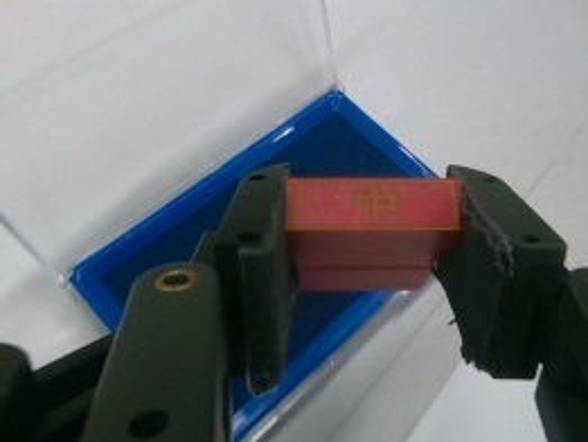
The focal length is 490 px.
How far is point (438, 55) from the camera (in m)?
0.251
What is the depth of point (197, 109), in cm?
22.2
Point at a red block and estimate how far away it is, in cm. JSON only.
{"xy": [375, 226], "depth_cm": 8.0}
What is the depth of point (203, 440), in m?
0.048
